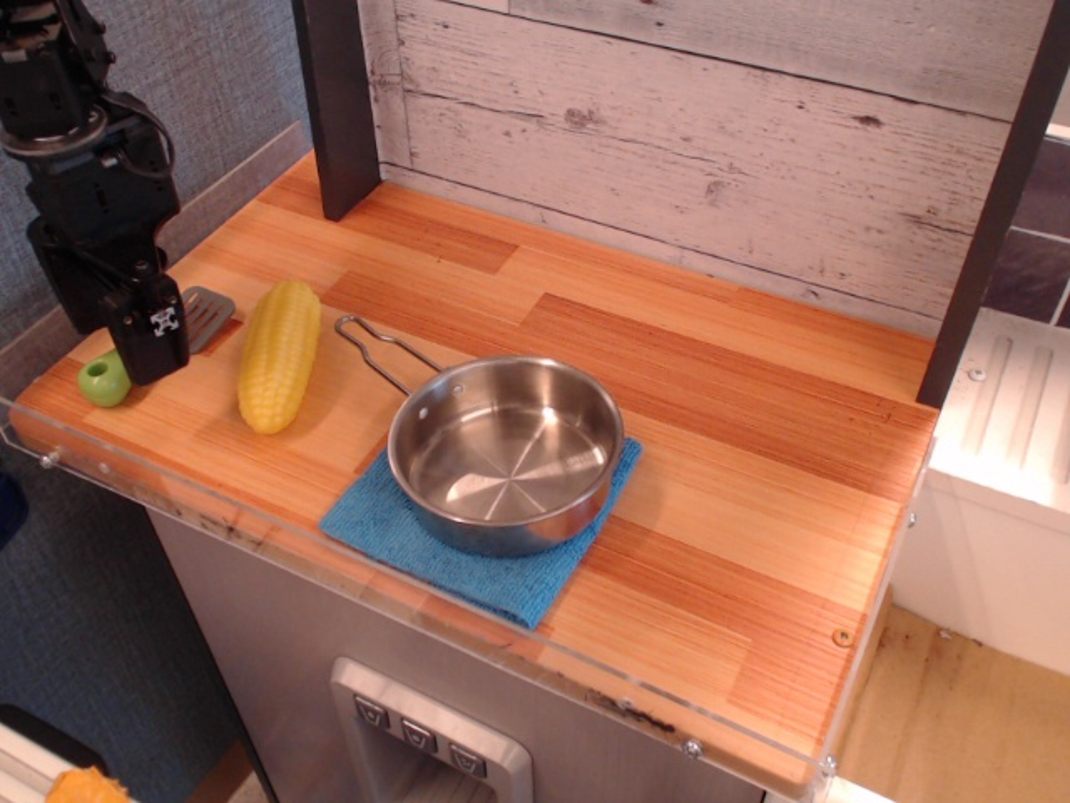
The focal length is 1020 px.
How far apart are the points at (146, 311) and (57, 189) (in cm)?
5.6
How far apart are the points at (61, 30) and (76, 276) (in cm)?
12.3
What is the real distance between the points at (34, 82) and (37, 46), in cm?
1.4
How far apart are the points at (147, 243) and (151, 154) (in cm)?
3.6
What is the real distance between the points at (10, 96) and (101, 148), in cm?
3.6
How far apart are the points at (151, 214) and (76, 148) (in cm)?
4.7
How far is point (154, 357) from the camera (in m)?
0.437
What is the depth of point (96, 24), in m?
0.393
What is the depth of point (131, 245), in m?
0.408
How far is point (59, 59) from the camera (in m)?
0.367
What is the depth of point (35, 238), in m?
0.441
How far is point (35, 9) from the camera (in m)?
0.386
